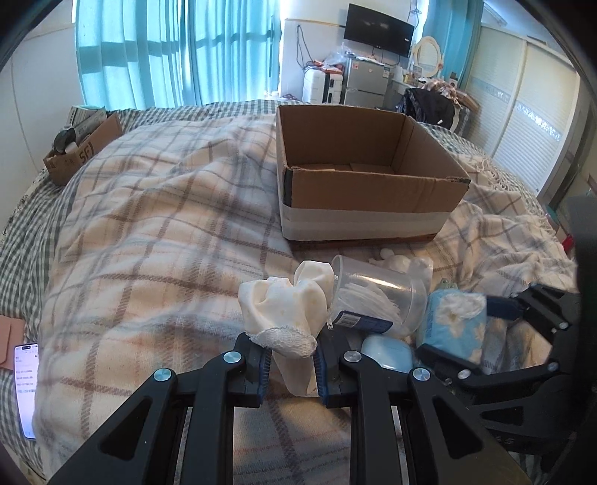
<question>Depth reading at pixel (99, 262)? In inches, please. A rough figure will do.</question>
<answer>6</answer>
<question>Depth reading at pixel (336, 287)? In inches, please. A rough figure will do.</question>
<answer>7</answer>
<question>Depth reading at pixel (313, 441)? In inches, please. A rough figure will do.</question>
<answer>4</answer>
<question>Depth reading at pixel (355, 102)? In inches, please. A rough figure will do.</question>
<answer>65</answer>
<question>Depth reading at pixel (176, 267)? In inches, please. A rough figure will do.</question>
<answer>6</answer>
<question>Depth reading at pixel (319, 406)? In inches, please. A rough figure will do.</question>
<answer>4</answer>
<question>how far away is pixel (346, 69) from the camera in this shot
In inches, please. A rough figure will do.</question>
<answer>57</answer>
